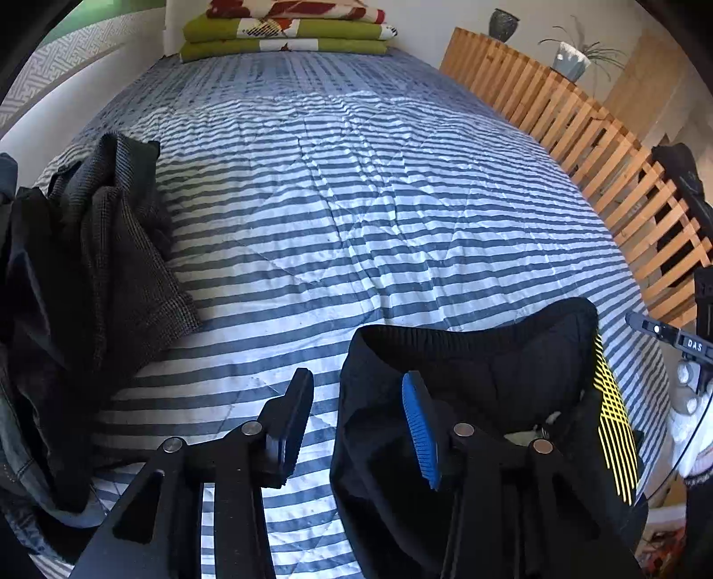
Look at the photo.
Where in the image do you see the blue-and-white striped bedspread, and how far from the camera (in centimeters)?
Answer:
[356, 177], 32.8 centimetres
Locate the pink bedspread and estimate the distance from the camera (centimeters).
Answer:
not in view
